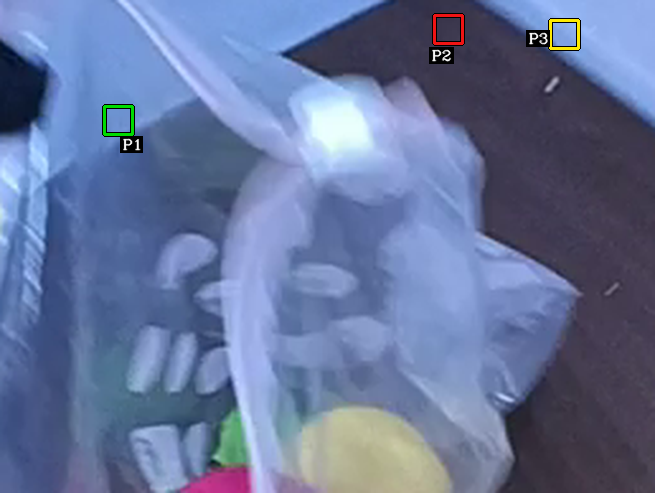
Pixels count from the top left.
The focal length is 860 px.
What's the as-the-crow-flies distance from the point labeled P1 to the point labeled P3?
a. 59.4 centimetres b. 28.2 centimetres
a
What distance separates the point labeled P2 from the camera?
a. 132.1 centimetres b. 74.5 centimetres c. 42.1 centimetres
b
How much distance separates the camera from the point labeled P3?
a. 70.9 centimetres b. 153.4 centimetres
a
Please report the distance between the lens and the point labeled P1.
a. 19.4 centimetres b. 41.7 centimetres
a
